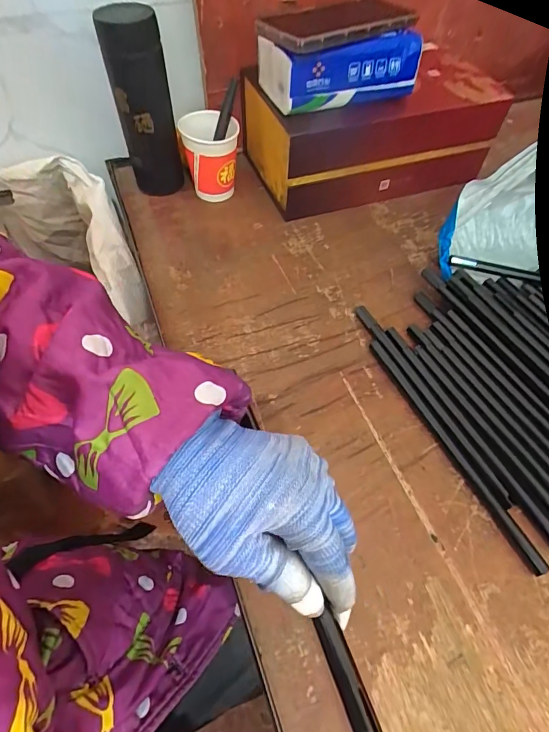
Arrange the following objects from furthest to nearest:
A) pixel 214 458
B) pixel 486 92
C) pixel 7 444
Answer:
pixel 486 92, pixel 7 444, pixel 214 458

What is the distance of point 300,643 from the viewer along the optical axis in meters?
0.274

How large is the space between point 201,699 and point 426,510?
293 mm

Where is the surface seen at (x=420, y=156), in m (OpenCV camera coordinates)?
(0.188, -0.270, 0.517)

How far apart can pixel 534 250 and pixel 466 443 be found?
0.303 meters

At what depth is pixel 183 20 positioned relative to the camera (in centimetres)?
54.7

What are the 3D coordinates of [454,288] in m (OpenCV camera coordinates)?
(0.190, -0.082, 0.423)

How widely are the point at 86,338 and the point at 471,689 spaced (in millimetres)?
327

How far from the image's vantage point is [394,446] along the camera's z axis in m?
0.357

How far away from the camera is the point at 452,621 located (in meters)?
0.284

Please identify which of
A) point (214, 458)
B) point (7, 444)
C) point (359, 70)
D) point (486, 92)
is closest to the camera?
point (214, 458)

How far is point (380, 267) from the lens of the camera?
0.483 metres

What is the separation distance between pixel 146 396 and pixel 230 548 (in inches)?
3.26

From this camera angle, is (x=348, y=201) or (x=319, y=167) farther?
(x=348, y=201)

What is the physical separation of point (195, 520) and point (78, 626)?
214 millimetres

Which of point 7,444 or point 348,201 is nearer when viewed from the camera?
point 7,444

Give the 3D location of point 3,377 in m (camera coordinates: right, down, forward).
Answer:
(-0.146, 0.006, 0.217)

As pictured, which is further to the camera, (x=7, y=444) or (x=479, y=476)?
(x=479, y=476)

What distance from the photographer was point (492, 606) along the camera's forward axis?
11.39 inches

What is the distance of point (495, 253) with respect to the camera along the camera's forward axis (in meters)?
0.498

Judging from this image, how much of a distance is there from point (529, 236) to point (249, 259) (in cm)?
35.0

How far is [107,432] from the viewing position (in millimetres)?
199

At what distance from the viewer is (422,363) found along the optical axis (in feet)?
1.308
